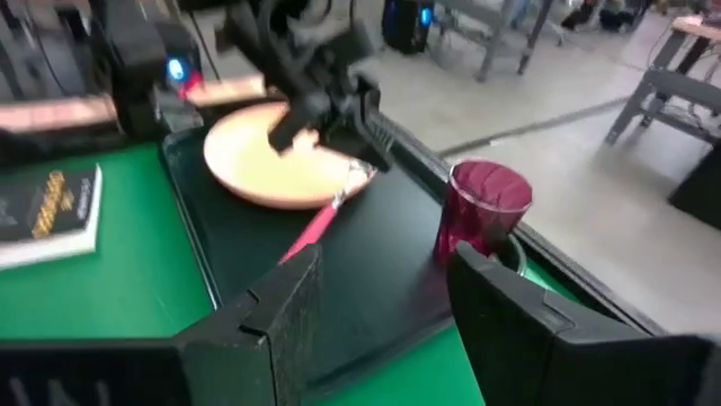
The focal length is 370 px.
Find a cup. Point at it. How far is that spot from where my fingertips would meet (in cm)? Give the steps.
Where the fingertips would meet: at (394, 264), depth ≈ 10.9 cm
Cup: at (474, 224), depth ≈ 37.9 cm
Ahead = object depth - fingertip depth = 37.9 - 10.9 = 27.0 cm
Right of the fingertips ≈ 11.0 cm
Down from the fingertips ≈ 0.5 cm
Distance = √(ahead² + right² + down²) = √(27.0² + 11.0² + 0.5²) = 29.2 cm
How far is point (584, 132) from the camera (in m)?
2.76
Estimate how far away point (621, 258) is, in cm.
176.0
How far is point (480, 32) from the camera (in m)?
3.52
